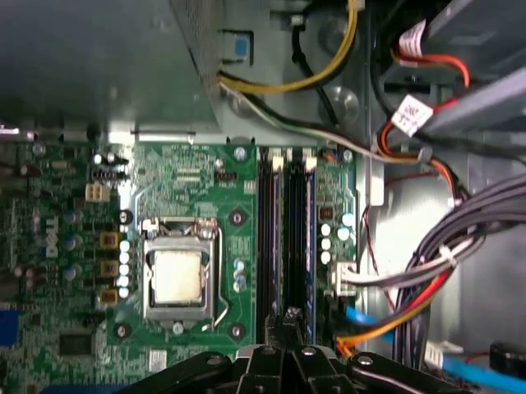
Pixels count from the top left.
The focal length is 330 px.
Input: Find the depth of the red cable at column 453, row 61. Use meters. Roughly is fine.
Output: 0.15 m
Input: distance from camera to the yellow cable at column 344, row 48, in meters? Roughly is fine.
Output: 0.17 m
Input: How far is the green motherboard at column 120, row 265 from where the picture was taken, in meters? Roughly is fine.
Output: 0.21 m
